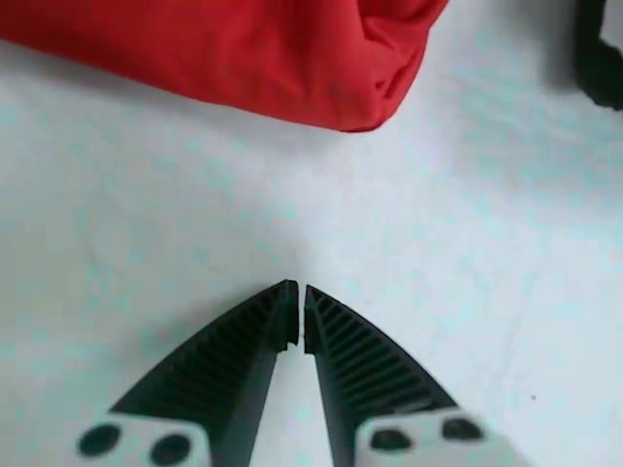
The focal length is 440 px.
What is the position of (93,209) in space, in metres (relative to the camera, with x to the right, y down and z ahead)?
(-0.061, -0.007, 0.119)

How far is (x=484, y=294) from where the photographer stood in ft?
0.444

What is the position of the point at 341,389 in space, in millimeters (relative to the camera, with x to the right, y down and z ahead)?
(4, 32, 89)

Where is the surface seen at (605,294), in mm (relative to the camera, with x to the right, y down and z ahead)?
(91, 19, 141)

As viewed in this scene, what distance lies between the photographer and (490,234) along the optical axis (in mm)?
135

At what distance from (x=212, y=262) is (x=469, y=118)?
0.284ft

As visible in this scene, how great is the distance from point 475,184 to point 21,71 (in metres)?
0.129

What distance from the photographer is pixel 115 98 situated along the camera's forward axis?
0.118 metres

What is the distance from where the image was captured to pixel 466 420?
78mm

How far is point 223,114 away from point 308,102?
2.4cm

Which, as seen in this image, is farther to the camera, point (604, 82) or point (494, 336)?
point (494, 336)

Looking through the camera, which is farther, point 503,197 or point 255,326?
point 503,197

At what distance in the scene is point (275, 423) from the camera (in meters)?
0.129

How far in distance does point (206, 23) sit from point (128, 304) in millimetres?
77

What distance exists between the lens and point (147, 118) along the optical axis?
0.120 metres

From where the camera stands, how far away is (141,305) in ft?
0.400

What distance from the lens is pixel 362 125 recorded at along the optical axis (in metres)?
0.120

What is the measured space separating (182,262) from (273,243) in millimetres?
26

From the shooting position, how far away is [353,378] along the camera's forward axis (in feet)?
0.301

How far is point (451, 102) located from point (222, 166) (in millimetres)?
70
